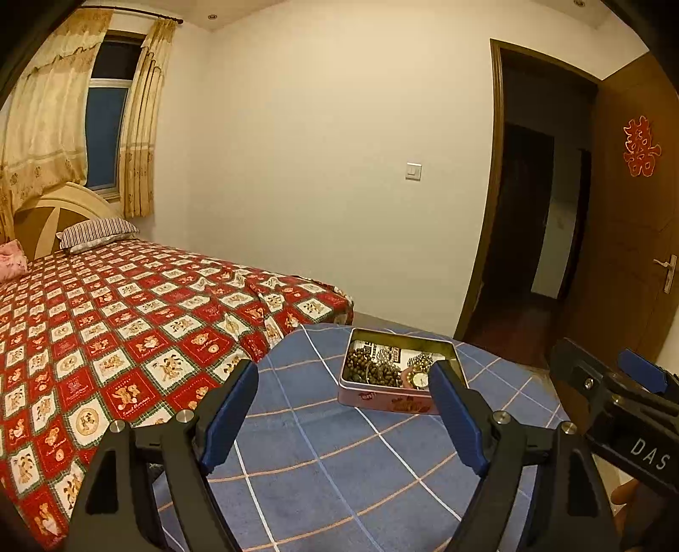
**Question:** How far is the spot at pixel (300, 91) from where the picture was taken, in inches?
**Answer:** 53.8 inches.

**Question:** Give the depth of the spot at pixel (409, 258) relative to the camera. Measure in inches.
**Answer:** 58.8 inches.

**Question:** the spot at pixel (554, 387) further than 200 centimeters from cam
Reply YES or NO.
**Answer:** NO.

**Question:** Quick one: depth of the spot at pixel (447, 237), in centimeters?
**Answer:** 137.4 centimeters.

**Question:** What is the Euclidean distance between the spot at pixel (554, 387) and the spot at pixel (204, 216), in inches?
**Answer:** 116.7 inches.

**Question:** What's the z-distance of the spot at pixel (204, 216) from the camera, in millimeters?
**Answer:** 1968 millimeters.

